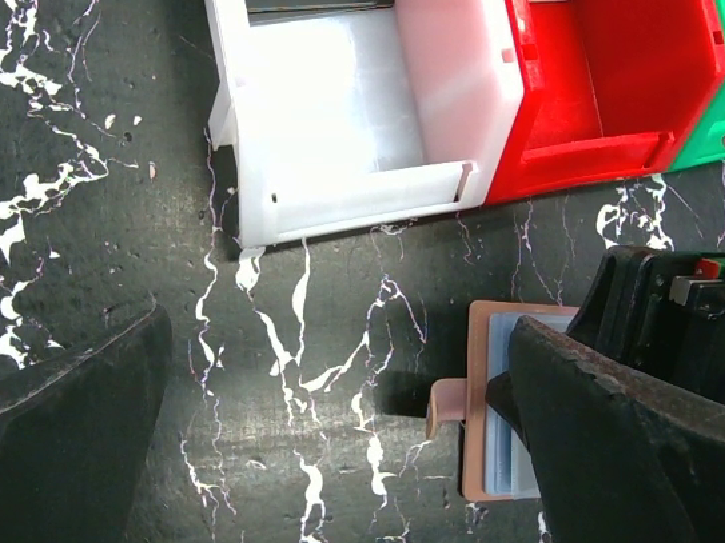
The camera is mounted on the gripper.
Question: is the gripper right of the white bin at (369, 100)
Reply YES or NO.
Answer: NO

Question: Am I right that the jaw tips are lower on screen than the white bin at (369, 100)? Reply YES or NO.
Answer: YES

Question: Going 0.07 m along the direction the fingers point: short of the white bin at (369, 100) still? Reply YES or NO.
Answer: YES

